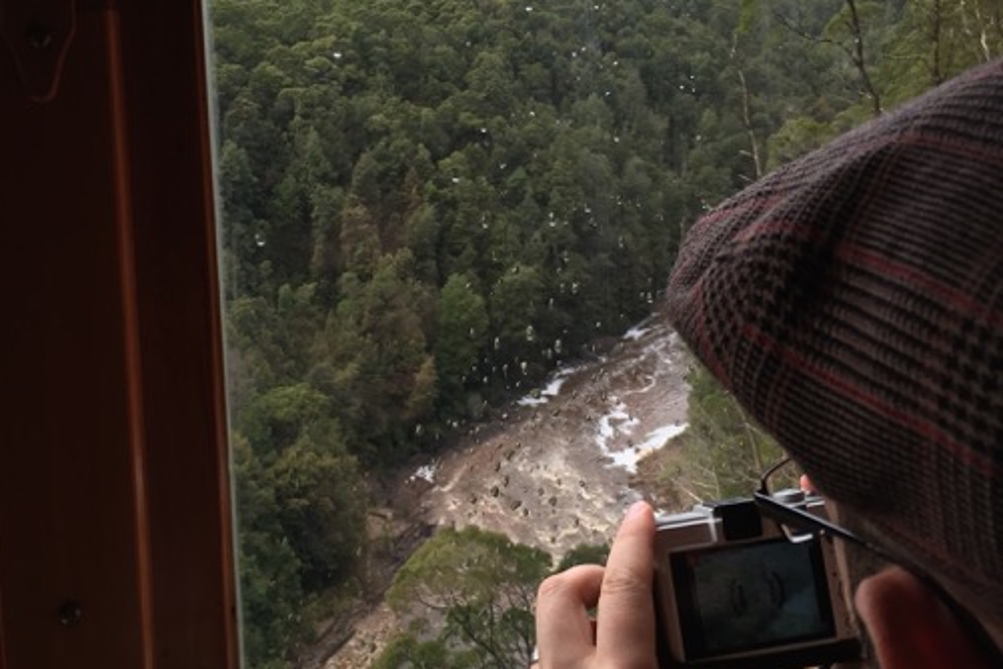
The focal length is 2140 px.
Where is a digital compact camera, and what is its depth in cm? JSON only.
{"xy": [745, 595], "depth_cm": 97.3}
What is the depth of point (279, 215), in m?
1.154
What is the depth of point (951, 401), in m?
0.685
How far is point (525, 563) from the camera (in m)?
1.229
